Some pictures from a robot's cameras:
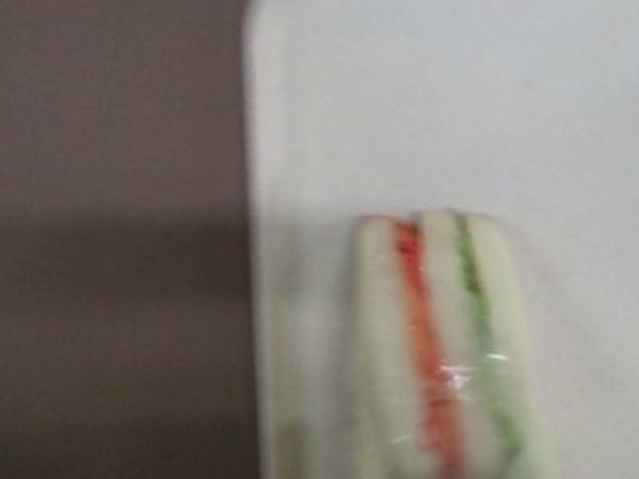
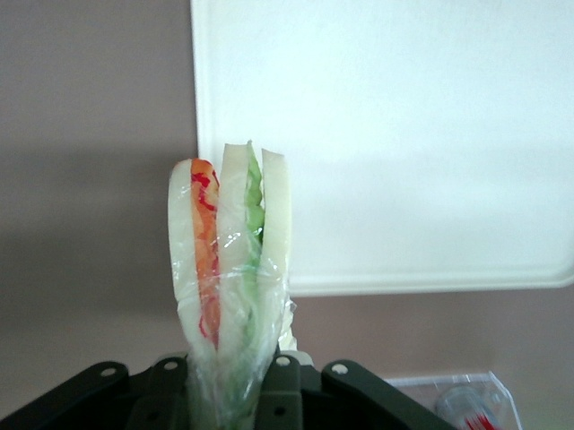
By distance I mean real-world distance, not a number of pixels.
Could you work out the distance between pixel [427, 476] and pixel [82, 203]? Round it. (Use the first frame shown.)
6 inches.
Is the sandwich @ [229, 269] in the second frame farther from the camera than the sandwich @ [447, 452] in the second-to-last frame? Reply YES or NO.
NO.
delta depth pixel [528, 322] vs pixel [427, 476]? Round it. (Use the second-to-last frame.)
3 inches.
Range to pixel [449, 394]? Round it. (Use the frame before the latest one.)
7 inches.
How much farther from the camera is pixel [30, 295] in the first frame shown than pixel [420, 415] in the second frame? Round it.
7 inches.
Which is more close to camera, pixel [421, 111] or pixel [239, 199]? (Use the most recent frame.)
Pixel [239, 199].
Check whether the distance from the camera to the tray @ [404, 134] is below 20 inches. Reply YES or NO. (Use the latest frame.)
YES.
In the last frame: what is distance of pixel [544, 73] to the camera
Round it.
11 inches.
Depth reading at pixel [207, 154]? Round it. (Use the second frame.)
11 inches.
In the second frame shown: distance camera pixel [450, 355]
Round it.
15 inches.
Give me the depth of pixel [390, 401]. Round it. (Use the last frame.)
4 inches.
